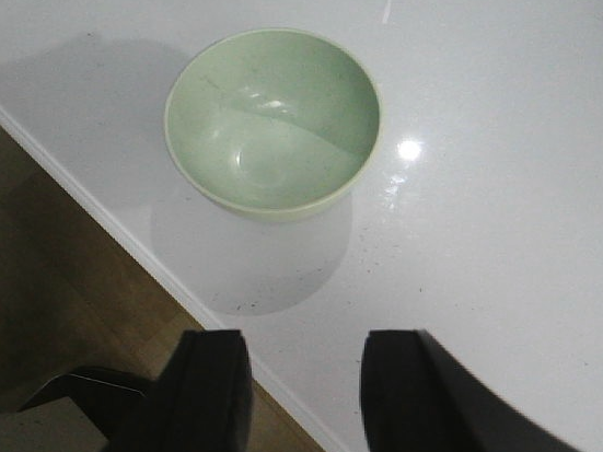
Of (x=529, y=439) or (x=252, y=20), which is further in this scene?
(x=252, y=20)

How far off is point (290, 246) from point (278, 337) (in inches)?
2.40

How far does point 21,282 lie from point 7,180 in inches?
10.35

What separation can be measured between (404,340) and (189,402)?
4.3 centimetres

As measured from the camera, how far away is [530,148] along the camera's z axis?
39.5 centimetres

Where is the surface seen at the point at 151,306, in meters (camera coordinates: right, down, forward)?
(-0.320, 0.173, 1.146)

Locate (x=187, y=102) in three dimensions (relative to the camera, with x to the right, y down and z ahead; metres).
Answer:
(-0.071, -0.078, 0.338)

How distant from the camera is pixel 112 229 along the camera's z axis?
1.205 feet

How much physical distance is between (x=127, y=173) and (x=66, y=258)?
905 mm

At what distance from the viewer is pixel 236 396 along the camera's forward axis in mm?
95

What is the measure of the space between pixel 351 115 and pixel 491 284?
0.14 metres

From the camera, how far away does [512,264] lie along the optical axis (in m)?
0.36

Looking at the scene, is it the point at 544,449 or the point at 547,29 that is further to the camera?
the point at 547,29

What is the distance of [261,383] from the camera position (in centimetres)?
32.9

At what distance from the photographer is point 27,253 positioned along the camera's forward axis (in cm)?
119.2

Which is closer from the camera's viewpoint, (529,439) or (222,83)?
(529,439)

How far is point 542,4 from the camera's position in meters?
0.45

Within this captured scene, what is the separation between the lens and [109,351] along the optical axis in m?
1.11

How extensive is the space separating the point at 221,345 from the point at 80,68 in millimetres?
376

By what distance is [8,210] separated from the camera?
123.0 centimetres

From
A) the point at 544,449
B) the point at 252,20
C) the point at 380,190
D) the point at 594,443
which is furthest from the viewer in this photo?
the point at 252,20

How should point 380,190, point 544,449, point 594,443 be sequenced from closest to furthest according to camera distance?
point 544,449, point 594,443, point 380,190

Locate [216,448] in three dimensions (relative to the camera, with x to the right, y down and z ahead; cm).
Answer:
(-1.2, 3.2, 7.8)
